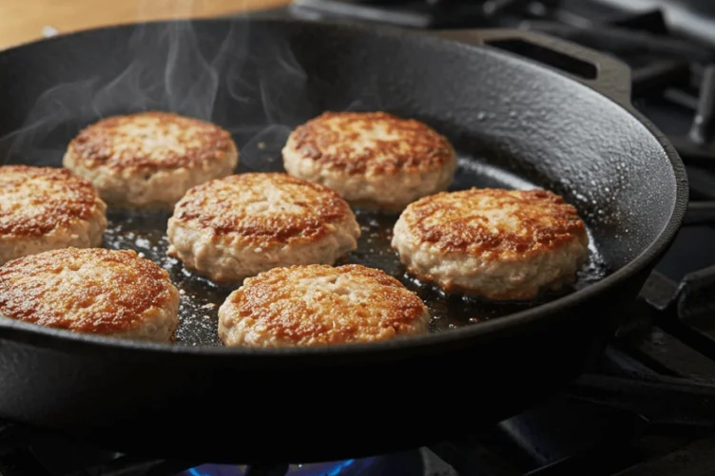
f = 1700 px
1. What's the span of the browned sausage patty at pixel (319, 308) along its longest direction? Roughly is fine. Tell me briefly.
My estimate is 0.08 m.
